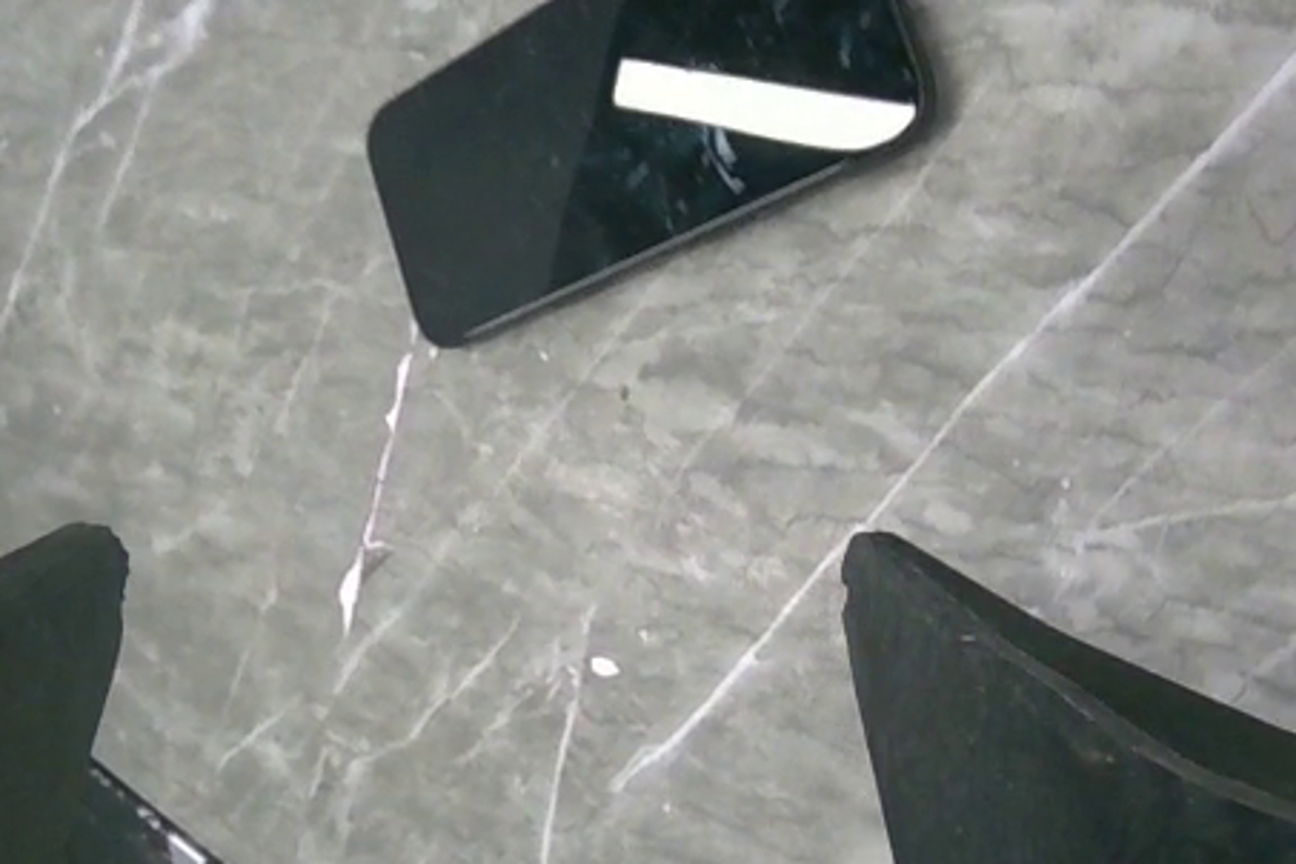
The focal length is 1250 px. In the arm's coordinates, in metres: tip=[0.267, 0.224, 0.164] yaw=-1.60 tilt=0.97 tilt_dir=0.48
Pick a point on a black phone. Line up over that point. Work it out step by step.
Black phone: pixel (708, 78)
Where the gripper would land: (904, 450)
Error right in the picture ≈ -0.042 m
Error up in the picture ≈ 0.084 m
Picture right, in the arm's axes = (cos(yaw), sin(yaw)) = (cos(-1.60), sin(-1.60)) = (-0.029, -1.000)
Picture up, in the arm's axes = (-sin(yaw), cos(yaw)) = (1.000, -0.029)
Move = error right * picture right + error up * picture up = -0.042 * (-0.029, -1.000) + 0.084 * (1.000, -0.029) = (0.085, 0.040) m
Goal = tip + move = (0.267, 0.224) + (0.085, 0.040) = (0.352, 0.264) m
Length of the move = sqrt(0.085^2 + 0.040^2) = 0.094 m
Lined up already (within 0.02 m)? 0.094 >= 0.02, so no
